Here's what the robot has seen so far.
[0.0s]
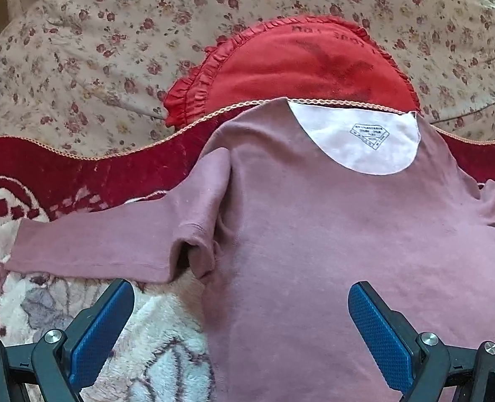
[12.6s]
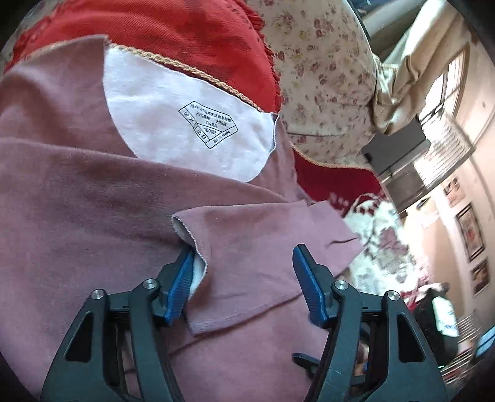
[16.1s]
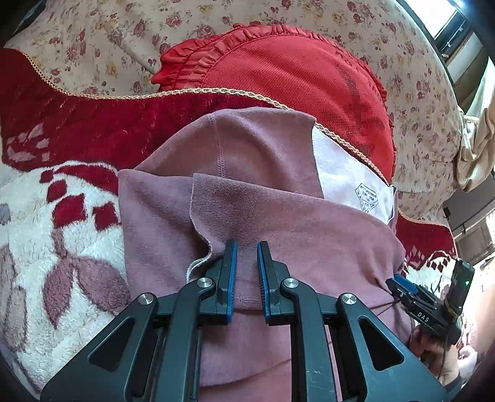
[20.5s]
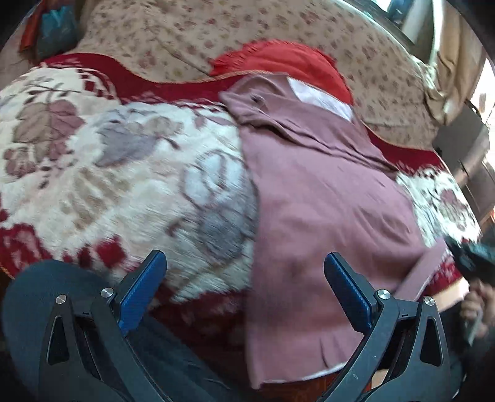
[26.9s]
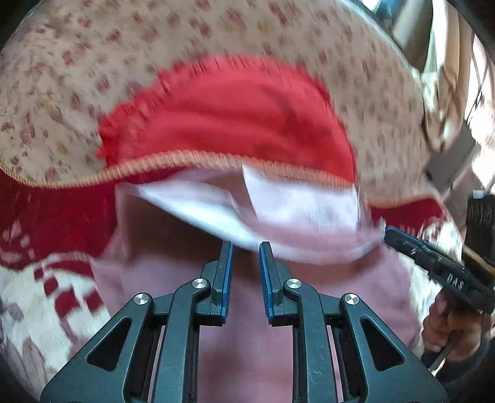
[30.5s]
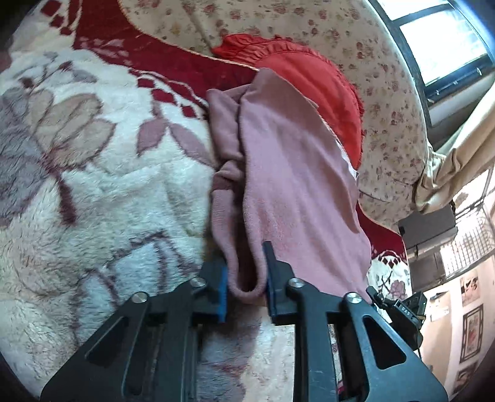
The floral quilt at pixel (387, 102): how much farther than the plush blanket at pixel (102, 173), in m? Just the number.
0.321
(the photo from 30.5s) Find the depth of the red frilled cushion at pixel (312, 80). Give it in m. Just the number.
0.262
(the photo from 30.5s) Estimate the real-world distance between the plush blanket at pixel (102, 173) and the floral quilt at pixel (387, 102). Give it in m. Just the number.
0.675
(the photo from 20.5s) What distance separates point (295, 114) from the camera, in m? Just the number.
0.335
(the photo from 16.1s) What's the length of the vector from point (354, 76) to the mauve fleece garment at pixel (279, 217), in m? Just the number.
0.212
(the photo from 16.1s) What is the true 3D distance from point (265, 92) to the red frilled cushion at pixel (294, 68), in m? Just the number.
0.048
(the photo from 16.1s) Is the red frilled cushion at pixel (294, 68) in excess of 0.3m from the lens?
no
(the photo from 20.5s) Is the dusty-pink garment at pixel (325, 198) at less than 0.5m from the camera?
yes
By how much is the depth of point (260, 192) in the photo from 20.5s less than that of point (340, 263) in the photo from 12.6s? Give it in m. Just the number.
0.039
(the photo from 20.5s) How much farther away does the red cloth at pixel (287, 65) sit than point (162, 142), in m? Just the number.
0.155
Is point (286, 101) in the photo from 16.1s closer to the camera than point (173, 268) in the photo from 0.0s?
yes
